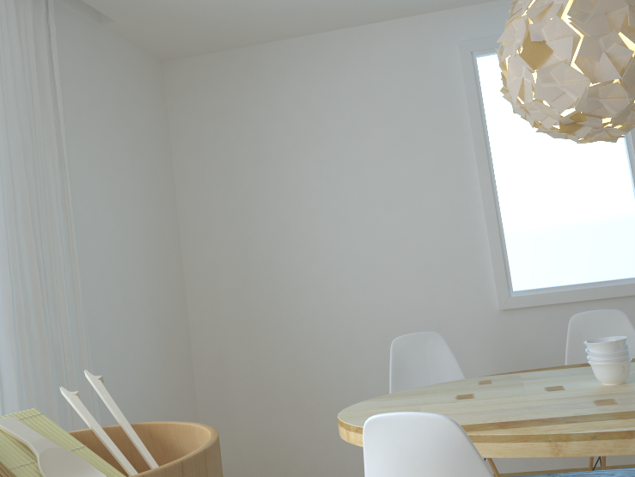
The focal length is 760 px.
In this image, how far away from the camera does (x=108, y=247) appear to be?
3.87m

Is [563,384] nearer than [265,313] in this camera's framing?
Yes

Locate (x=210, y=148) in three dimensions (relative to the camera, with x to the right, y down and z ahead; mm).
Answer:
(-675, -571, 4790)

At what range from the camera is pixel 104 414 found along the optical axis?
12.0 feet

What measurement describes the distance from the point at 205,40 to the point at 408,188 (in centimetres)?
152

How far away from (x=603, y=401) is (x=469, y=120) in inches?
89.8

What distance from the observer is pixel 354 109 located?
181 inches

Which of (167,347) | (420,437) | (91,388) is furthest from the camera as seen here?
(167,347)

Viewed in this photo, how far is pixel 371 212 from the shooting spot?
458 centimetres

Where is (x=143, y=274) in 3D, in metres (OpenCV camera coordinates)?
(-0.96, 0.20, 4.24)

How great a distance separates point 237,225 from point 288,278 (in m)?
0.46

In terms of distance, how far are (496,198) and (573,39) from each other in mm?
2059

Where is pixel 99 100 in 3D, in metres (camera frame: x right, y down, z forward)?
(-1.14, -0.72, 3.93)

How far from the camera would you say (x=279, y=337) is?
4.69 m

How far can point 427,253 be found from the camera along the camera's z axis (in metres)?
4.51

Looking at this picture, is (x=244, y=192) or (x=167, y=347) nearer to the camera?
(x=167, y=347)

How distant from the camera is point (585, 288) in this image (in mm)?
4303

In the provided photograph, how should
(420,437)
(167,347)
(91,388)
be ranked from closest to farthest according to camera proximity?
(420,437) < (91,388) < (167,347)

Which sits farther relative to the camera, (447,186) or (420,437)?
(447,186)

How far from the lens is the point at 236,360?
15.6ft

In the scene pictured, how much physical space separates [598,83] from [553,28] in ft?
0.76

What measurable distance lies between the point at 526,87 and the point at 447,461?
4.37 ft

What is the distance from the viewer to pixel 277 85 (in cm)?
471
